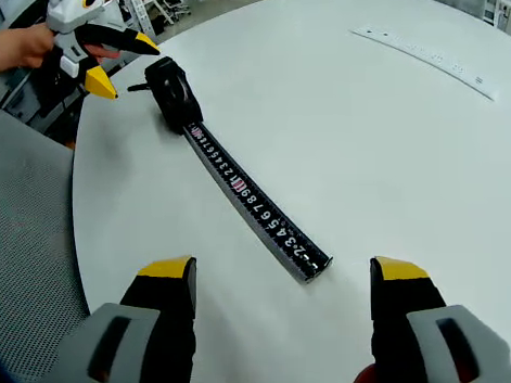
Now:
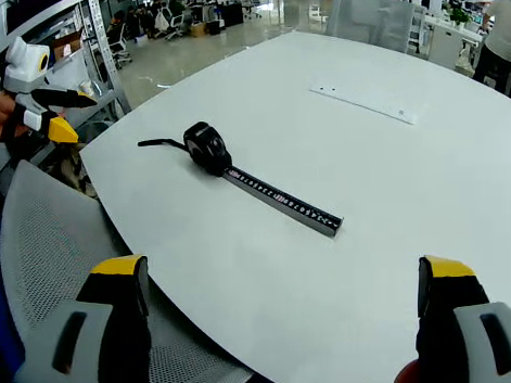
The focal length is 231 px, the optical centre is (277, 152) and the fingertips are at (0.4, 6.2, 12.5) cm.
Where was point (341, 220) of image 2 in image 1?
[328, 260]
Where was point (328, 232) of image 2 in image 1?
[298, 276]
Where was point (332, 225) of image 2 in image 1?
[310, 263]
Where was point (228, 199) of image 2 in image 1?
[176, 167]
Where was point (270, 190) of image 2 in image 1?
[231, 167]
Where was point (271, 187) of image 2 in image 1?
[235, 163]
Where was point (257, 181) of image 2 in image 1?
[220, 150]
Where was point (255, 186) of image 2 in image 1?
[213, 155]
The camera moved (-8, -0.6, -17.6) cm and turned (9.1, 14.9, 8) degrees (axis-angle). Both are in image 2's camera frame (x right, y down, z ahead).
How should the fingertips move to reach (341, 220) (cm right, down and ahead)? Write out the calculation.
In image 1: (328, 260)
Lens distortion: significant, but it mostly cancels in the depth
Without the rotation = (328, 260) rotated by (-9.1, -14.9, -8) degrees = (287, 299)
Disparity in y = 299 - 220 = 79 px
Pixels from centre = 299 - 152 = 147 px
Depth = (focal length · move down - pixels from centre · move ahead) / disparity = (231 · (-0.6) - 147 · (-17.6)) / 79 = (-138.6 - (-2587.2)) / 79 = 2448.6 / 79 = 31.0 cm
Right of the camera ≈ 9.1 cm
Down from the camera ≈ 9.8 cm
Offset = (right, down, depth) - fingertips = (9.1, 9.8, 31.0) - (0.4, 6.2, 12.5) = (8.7, 3.6, 18.5) cm
Would the fingertips close on that exact spot? no
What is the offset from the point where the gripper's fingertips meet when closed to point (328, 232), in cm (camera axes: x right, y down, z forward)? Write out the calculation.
In image 1: (298, 276)
Lens distortion: significant, but it mostly cancels in the depth
Without the rotation = (298, 276) rotated by (-9.1, -14.9, -8) degrees = (258, 328)
Disparity in y = 328 - 232 = 96 px
Pixels from centre = 328 - 152 = 176 px
Depth = (focal length · move down - pixels from centre · move ahead) / disparity = (231 · (-0.6) - 176 · (-17.6)) / 96 = (-138.6 - (-3097.6)) / 96 = 2959 / 96 = 30.8 cm
Right of the camera ≈ 7.2 cm
Down from the camera ≈ 11.4 cm
Offset = (right, down, depth) - fingertips = (7.2, 11.4, 30.8) - (0.4, 6.2, 12.5) = (6.8, 5.2, 18.3) cm
Would the fingertips close on that exact spot? no
